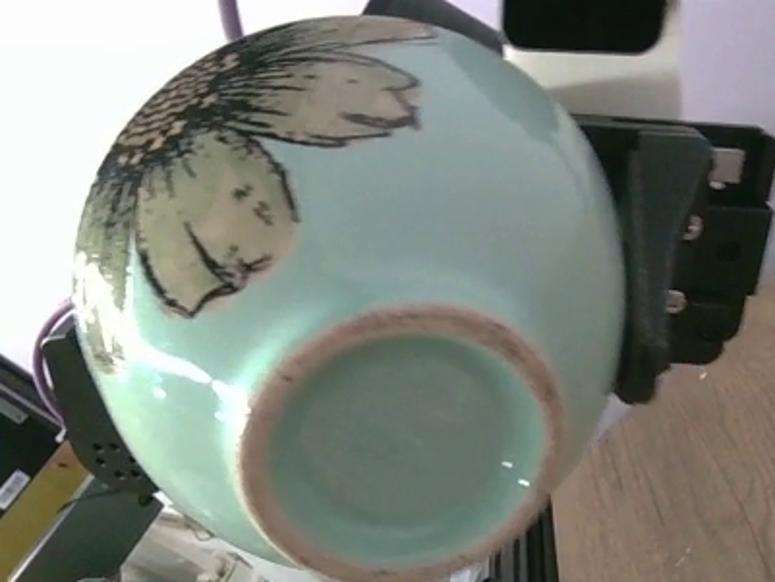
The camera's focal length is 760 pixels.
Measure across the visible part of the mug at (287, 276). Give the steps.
Real span ≈ 10.3 cm
Edges: (82, 222), (616, 364)
Span in pixels = √((616 - 82)² + (364 - 222)²) = 553 px
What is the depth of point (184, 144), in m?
0.129
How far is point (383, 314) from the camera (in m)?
0.110
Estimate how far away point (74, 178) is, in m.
0.776
